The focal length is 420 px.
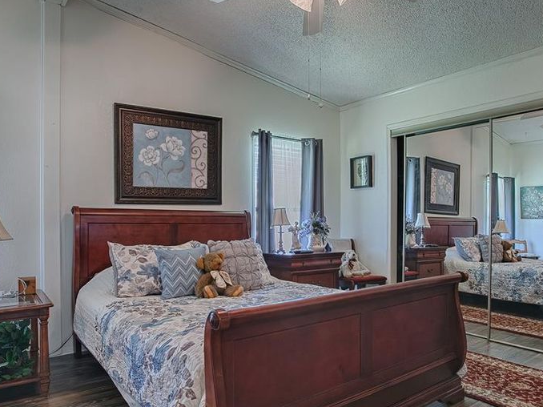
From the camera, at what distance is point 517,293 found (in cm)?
414

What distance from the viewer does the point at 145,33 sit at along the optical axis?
4.25m

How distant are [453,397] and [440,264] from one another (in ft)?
7.29

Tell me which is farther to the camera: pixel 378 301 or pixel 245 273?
pixel 245 273

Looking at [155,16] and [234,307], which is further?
[155,16]

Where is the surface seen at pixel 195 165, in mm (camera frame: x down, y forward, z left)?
(-397, 4464, 804)

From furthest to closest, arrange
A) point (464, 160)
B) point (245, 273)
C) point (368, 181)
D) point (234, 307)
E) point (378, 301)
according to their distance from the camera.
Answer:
1. point (368, 181)
2. point (464, 160)
3. point (245, 273)
4. point (234, 307)
5. point (378, 301)

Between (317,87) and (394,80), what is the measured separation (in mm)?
949

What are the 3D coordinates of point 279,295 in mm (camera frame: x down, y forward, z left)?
(716, 3213, -69)

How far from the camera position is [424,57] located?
417 centimetres

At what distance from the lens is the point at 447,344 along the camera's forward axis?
2726 mm

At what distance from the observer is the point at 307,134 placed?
215 inches

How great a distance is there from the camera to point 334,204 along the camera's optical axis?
5.68 metres

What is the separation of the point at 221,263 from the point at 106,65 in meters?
2.22

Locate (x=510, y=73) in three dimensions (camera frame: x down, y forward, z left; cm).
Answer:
(-123, 393, -226)

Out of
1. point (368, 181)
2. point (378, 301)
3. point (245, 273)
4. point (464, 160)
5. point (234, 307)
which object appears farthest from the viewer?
point (368, 181)

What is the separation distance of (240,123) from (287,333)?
336cm

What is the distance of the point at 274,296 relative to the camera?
3.18m

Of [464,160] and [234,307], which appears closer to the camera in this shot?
[234,307]

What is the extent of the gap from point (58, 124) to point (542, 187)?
4.46m

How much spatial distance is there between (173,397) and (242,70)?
389 centimetres

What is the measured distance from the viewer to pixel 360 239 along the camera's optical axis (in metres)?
5.47

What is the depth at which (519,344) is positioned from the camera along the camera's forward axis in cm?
382
